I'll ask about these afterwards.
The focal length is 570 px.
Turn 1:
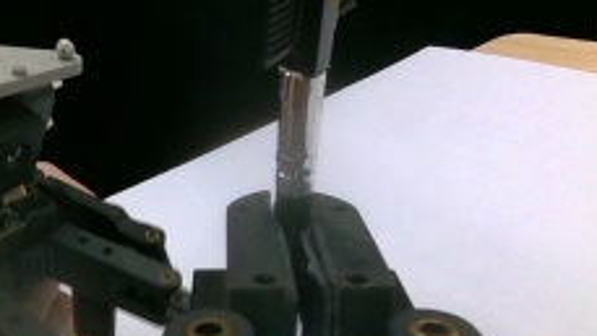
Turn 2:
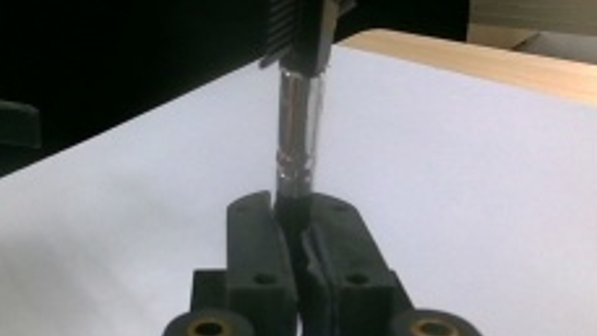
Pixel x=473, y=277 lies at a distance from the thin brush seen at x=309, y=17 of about 24.0 cm.
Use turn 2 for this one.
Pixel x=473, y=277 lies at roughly 28.8 cm from the camera.
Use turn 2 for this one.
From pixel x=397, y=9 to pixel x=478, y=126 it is 94.6 cm.
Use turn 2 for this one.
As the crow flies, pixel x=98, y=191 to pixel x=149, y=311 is 16.6 cm.
